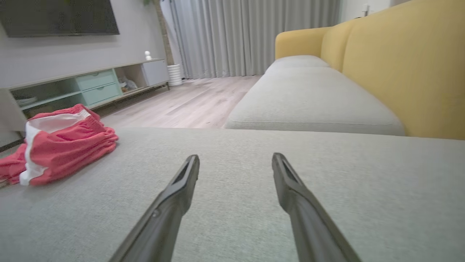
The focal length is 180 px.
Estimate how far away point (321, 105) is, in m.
0.581
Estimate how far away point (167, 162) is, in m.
0.326
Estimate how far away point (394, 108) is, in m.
0.587
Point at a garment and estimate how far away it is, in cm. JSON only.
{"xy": [61, 142], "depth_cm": 30.9}
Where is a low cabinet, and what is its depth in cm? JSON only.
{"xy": [91, 87], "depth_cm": 185.7}
